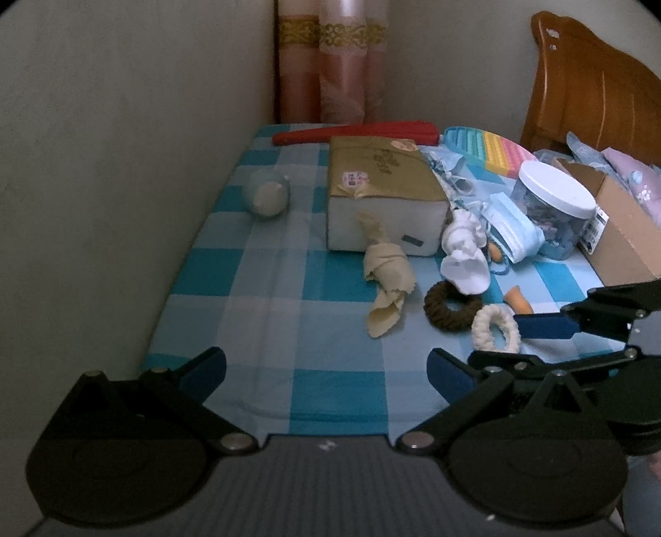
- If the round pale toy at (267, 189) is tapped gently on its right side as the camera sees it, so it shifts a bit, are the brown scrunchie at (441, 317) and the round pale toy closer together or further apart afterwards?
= further apart
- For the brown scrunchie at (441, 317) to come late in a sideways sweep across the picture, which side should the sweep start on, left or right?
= left
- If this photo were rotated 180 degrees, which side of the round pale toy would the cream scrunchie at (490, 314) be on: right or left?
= left
